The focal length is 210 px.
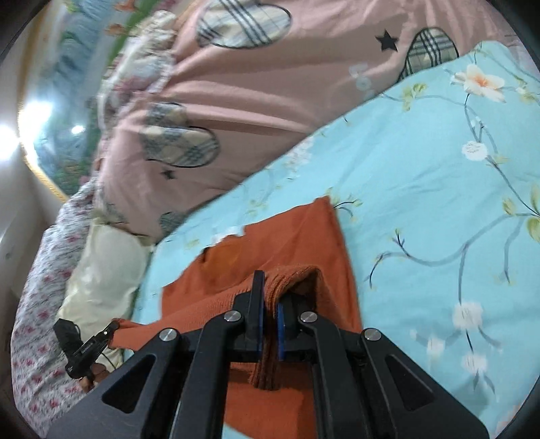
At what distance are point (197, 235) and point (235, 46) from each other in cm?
44.4

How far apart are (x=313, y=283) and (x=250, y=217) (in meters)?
0.302

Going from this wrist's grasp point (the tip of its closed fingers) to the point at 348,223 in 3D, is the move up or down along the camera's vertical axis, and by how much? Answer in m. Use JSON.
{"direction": "up", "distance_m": 0.037}

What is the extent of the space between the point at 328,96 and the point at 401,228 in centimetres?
26.8

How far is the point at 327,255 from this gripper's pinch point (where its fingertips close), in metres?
0.110

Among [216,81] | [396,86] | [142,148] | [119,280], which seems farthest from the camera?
[119,280]

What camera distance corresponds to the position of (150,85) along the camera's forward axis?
1.141ft

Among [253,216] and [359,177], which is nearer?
[359,177]

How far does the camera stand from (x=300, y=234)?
26.5cm

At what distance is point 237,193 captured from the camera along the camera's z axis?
0.464 metres

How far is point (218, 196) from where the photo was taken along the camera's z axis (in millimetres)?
518

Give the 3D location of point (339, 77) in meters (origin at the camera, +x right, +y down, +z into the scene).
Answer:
(0.124, -0.255, 0.282)

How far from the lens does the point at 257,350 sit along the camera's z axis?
6.5 cm

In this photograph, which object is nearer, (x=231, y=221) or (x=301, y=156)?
(x=301, y=156)

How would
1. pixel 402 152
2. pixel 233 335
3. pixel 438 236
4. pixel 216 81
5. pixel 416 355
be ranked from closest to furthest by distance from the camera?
pixel 233 335 → pixel 416 355 → pixel 438 236 → pixel 402 152 → pixel 216 81

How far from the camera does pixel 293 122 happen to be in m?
0.358

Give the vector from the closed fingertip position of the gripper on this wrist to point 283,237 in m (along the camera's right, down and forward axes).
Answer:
(0.020, -0.017, 0.161)

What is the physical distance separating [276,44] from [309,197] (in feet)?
0.915

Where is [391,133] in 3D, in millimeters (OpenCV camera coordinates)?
(173, -126, 234)

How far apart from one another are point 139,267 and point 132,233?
0.150m

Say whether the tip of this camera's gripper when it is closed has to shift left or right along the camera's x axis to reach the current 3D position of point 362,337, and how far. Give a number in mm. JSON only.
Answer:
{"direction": "right", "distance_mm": 35}

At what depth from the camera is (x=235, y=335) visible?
7.2 centimetres

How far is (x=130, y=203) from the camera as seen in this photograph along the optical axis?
22.69 inches

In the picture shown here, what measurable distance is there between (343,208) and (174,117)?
37.9 cm

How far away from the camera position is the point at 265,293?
0.097m

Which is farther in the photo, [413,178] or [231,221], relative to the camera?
[231,221]

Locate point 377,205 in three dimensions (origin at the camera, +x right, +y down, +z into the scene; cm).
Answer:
(12.4, -2.0, 21.1)
